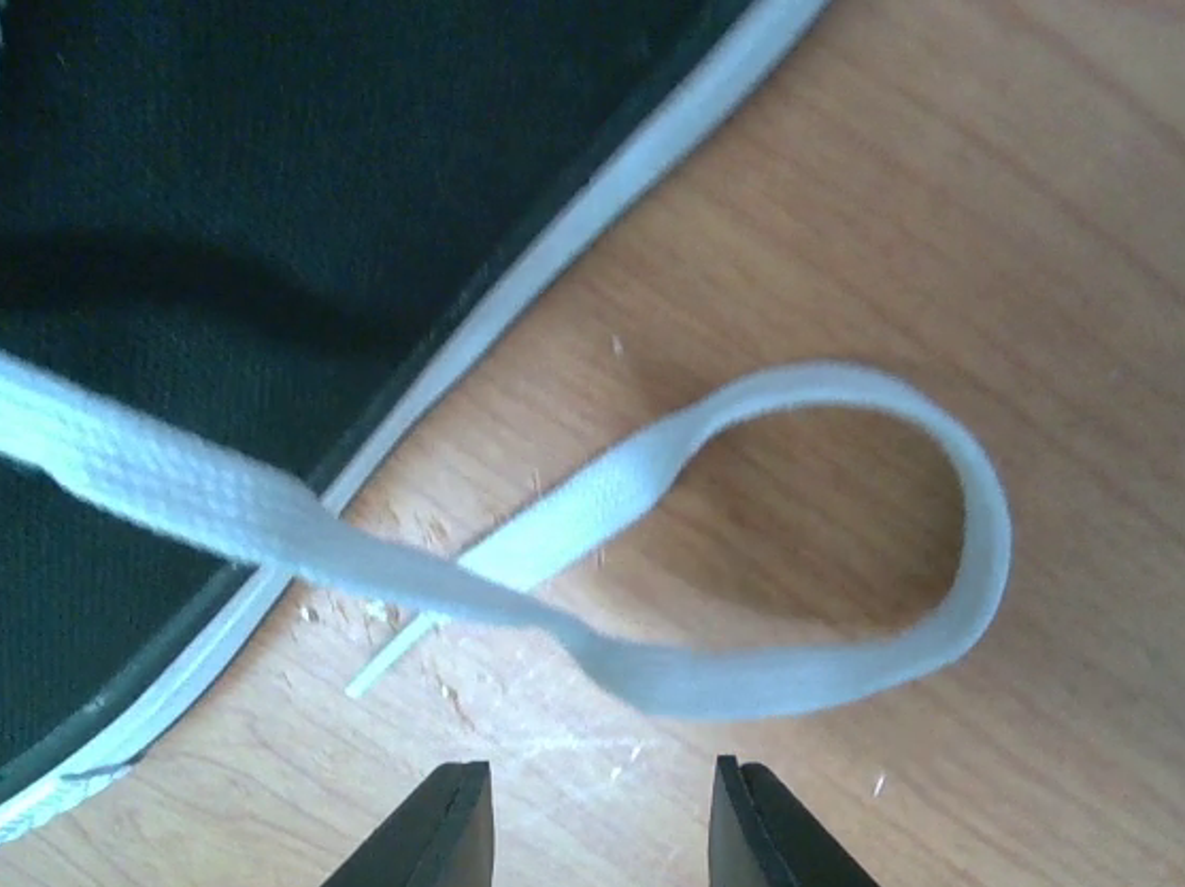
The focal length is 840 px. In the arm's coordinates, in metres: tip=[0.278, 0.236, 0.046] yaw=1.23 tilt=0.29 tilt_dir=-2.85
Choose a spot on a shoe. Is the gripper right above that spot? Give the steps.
Shoe: pixel (256, 218)
Where the gripper would land: (638, 683)
Gap right in the picture ≈ -0.035 m
Gap up in the picture ≈ 0.064 m
Picture right, in the arm's axes = (cos(yaw), sin(yaw)) = (cos(1.23), sin(1.23)) = (0.334, 0.942)
Picture up, in the arm's axes = (-sin(yaw), cos(yaw)) = (-0.942, 0.334)
Move = gap right × picture right + gap up × picture up = -0.035 × (0.334, 0.942) + 0.064 × (-0.942, 0.334) = (-0.072, -0.012) m
Goal = tip + move = (0.278, 0.236) + (-0.072, -0.012) = (0.206, 0.224) m
Length of the move = √((-0.072)² + (-0.012)²) = 0.073 m
Lined up (within 0.02 m)? 0.073 ≥ 0.02, so no
